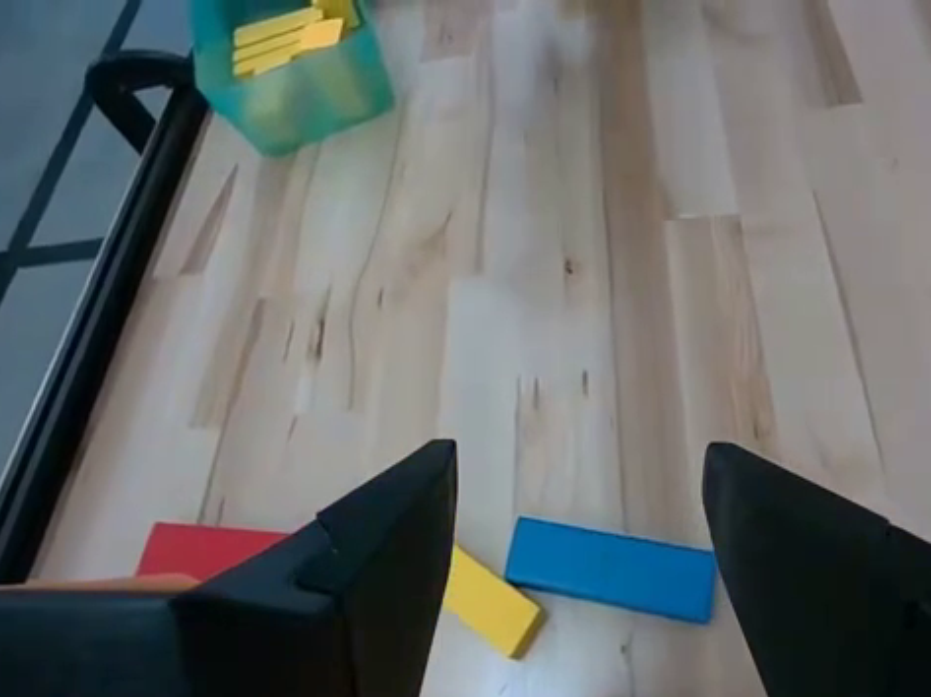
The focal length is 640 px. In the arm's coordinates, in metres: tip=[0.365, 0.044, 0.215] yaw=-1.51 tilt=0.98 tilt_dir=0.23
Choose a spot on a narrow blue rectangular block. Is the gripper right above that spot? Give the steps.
Narrow blue rectangular block: at (628, 571)
Spot straight below the gripper: (665, 670)
Error right in the picture: about -0.011 m
Error up in the picture: about 0.038 m
Picture right, in the arm's axes = (cos(yaw), sin(yaw)) = (cos(-1.51), sin(-1.51)) = (0.061, -0.998)
Picture up, in the arm's axes = (-sin(yaw), cos(yaw)) = (0.998, 0.061)
Move = error right * picture right + error up * picture up = -0.011 * (0.061, -0.998) + 0.038 * (0.998, 0.061) = (0.037, 0.013) m
Target = tip + move = (0.365, 0.044) + (0.037, 0.013) = (0.402, 0.057) m
Length of the move = sqrt(0.037^2 + 0.013^2) = 0.039 m
Lined up (within 0.02 m)? 0.039 >= 0.02, so no
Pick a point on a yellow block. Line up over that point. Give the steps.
Yellow block: at (489, 603)
Spot straight below the gripper: (665, 670)
Error right in the picture: about -0.072 m
Error up in the picture: about 0.027 m
Picture right, in the arm's axes = (cos(yaw), sin(yaw)) = (cos(-1.51), sin(-1.51)) = (0.061, -0.998)
Picture up, in the arm's axes = (-sin(yaw), cos(yaw)) = (0.998, 0.061)
Move = error right * picture right + error up * picture up = -0.072 * (0.061, -0.998) + 0.027 * (0.998, 0.061) = (0.023, 0.074) m
Target = tip + move = (0.365, 0.044) + (0.023, 0.074) = (0.388, 0.118) m
Length of the move = sqrt(0.023^2 + 0.074^2) = 0.077 m
Lined up already (within 0.02 m)? 0.077 >= 0.02, so no
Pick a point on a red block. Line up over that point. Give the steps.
Red block: at (191, 550)
Spot straight below the gripper: (665, 670)
Error right in the picture: about -0.228 m
Error up in the picture: about 0.058 m
Picture right, in the arm's axes = (cos(yaw), sin(yaw)) = (cos(-1.51), sin(-1.51)) = (0.061, -0.998)
Picture up, in the arm's axes = (-sin(yaw), cos(yaw)) = (0.998, 0.061)
Move = error right * picture right + error up * picture up = -0.228 * (0.061, -0.998) + 0.058 * (0.998, 0.061) = (0.044, 0.231) m
Target = tip + move = (0.365, 0.044) + (0.044, 0.231) = (0.409, 0.275) m
Length of the move = sqrt(0.044^2 + 0.231^2) = 0.235 m
Lined up already (within 0.02 m)? 0.235 >= 0.02, so no
